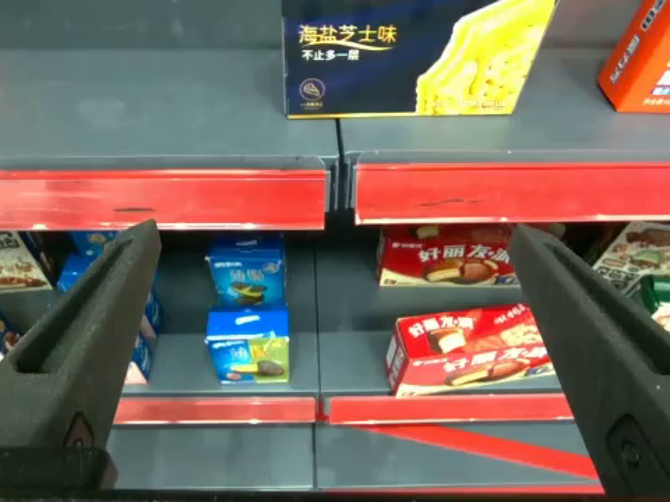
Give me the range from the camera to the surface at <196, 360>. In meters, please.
0.616 m
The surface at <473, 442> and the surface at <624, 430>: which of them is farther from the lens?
the surface at <473, 442>
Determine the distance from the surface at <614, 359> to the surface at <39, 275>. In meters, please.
0.744 m
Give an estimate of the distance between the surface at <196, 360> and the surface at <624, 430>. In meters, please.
0.599 m
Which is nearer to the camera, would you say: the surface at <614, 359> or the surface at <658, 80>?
the surface at <614, 359>
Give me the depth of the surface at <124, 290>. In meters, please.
0.095 m
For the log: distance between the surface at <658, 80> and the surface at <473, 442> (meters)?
0.817 m
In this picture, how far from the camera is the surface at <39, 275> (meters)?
0.645 m
